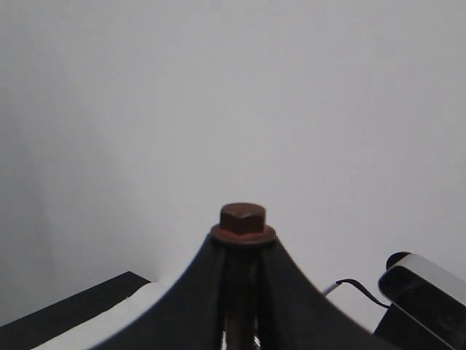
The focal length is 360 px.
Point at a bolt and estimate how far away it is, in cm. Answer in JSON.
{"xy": [240, 218], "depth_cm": 10.3}
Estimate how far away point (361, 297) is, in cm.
61.1
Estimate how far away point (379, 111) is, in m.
0.550
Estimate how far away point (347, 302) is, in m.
0.623
